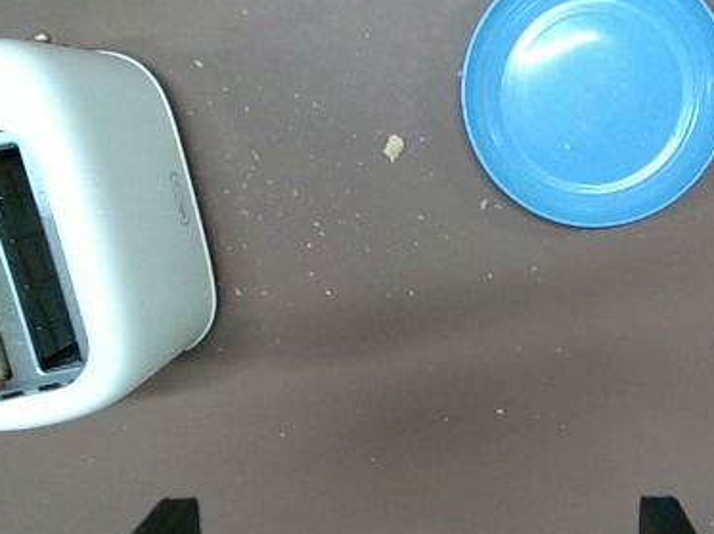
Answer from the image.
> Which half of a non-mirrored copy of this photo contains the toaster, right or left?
left
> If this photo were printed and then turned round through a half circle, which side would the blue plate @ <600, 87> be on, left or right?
left
